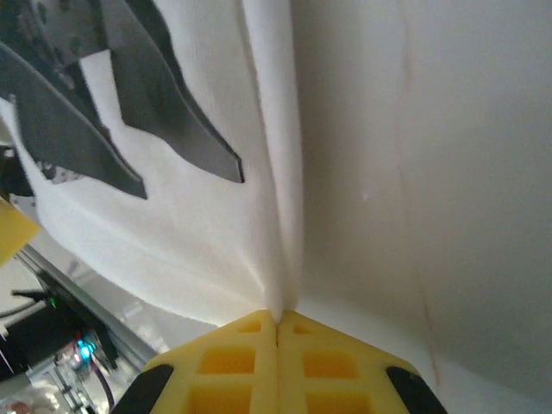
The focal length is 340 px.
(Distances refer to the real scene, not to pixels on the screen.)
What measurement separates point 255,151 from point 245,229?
23 mm

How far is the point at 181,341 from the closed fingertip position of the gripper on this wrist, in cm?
15.3

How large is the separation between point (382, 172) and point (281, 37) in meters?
0.034

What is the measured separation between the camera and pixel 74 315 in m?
0.401

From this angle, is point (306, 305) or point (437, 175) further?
point (306, 305)

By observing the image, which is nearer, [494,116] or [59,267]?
[494,116]

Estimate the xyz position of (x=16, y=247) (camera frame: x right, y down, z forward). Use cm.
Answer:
(-16.4, 2.6, 21.4)

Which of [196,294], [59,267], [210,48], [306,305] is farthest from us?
[59,267]

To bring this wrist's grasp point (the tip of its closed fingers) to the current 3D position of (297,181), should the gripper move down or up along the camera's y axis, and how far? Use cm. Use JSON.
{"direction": "up", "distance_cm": 4.0}

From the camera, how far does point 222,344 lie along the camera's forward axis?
72 mm

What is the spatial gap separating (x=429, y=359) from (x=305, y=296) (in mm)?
38

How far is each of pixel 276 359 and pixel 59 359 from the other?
1.511ft

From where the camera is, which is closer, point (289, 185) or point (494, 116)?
point (494, 116)

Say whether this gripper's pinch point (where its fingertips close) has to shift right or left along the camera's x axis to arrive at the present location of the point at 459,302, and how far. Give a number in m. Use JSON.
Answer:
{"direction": "right", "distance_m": 0.038}

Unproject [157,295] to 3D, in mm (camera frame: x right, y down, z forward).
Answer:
(-50, 38, 144)

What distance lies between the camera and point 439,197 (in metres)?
0.065

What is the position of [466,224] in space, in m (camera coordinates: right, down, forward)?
(0.036, 0.003, 0.063)

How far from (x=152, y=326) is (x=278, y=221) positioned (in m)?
0.205

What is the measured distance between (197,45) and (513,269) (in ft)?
0.266

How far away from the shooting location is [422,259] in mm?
73

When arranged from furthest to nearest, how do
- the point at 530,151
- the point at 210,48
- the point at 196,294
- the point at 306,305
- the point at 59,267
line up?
the point at 59,267
the point at 196,294
the point at 306,305
the point at 210,48
the point at 530,151

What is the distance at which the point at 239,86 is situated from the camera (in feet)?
0.262

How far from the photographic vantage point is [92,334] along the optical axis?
377 mm

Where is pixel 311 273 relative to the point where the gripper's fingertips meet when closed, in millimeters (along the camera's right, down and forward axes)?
(10, -14, 5)

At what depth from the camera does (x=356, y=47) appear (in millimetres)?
63

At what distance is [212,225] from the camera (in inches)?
4.13

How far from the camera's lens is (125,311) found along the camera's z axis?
282 mm
